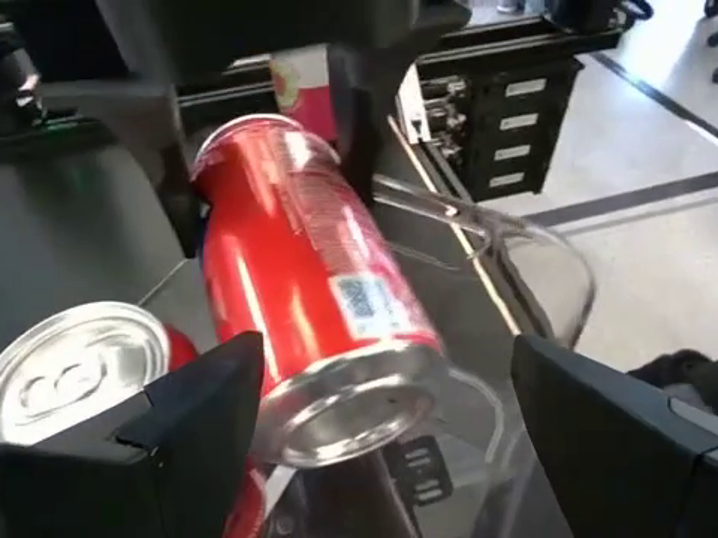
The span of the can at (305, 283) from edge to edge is 5.8 centimetres.
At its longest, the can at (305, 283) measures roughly 12.0 centimetres.
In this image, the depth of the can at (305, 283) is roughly 13.3 centimetres.
